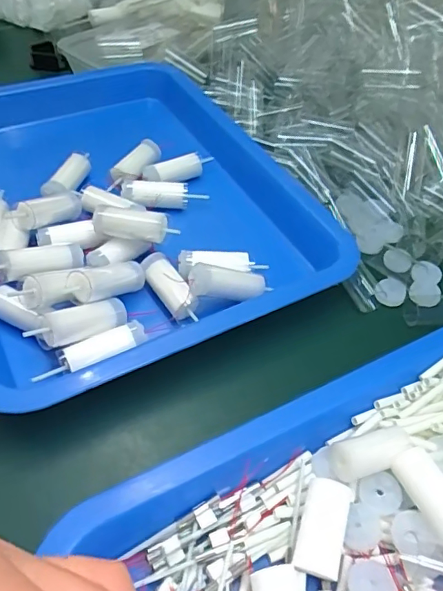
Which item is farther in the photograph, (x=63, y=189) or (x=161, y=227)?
(x=63, y=189)

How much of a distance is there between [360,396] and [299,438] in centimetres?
4.2

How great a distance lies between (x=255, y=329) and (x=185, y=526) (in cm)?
12.0

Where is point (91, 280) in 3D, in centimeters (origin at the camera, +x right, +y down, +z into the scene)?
(-7.8, -0.9, 30.1)

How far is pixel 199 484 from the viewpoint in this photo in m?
0.242

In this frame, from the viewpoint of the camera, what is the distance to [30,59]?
548 millimetres

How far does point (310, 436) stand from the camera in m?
0.267

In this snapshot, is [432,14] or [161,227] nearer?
[161,227]

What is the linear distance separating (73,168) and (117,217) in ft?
0.312

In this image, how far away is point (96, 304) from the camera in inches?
12.13

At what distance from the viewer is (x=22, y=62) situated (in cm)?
56.2

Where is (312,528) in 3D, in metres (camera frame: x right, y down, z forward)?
(0.042, 0.107, 0.234)

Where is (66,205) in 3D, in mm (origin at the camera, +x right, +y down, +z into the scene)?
(-115, -67, 374)

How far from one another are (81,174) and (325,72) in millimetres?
257

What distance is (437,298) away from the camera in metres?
0.352

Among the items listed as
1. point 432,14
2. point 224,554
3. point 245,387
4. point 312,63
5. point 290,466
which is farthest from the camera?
point 312,63

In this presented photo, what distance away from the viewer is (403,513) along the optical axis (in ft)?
0.817

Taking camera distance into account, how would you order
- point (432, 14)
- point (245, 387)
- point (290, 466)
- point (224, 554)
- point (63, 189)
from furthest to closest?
point (432, 14) → point (63, 189) → point (245, 387) → point (290, 466) → point (224, 554)

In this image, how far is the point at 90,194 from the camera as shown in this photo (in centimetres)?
38.9

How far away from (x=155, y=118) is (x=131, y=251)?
0.766 feet

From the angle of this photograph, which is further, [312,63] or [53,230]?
[312,63]

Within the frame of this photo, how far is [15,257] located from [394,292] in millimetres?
257

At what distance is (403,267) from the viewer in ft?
1.254
